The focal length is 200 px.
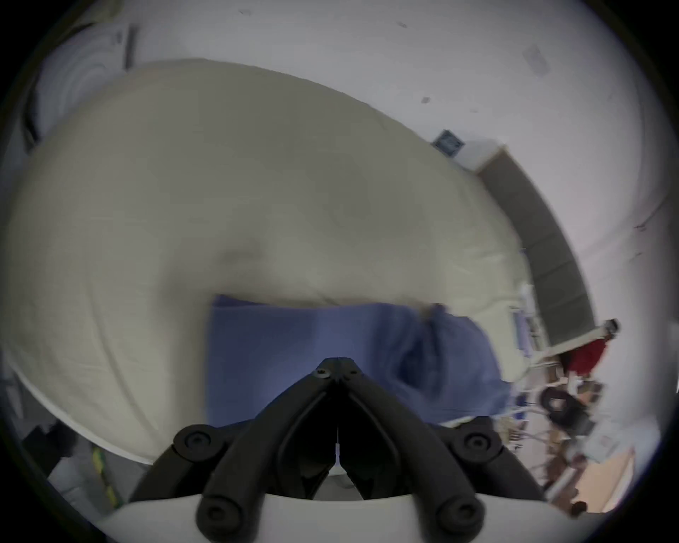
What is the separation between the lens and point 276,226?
0.22m

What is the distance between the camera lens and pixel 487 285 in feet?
1.19

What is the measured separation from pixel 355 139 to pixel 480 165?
112.0 centimetres

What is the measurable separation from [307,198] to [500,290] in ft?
1.56

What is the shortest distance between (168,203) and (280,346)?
20.8 centimetres

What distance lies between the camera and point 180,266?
156mm

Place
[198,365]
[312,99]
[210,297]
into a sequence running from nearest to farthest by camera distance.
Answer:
[198,365] < [210,297] < [312,99]

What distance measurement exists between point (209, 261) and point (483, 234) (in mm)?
624

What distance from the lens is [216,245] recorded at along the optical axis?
7.08 inches

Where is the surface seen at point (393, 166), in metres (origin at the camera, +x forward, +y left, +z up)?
(0.407, -0.121, 0.242)

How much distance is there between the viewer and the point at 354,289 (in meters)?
0.22

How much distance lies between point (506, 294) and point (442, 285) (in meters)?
0.29

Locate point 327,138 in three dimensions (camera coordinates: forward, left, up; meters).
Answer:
(0.353, 0.025, 0.274)

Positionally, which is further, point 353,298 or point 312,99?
point 312,99

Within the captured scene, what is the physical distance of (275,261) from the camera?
0.656 ft

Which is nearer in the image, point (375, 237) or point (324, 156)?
point (375, 237)

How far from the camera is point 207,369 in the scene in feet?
0.43

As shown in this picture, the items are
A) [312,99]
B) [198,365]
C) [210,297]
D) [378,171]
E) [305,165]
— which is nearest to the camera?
[198,365]

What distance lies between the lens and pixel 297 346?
0.546ft

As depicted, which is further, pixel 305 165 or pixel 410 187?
pixel 410 187

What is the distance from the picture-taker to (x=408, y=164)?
454 mm

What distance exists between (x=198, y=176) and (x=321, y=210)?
0.17 meters

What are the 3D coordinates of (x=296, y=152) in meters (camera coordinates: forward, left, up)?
(0.291, 0.071, 0.199)
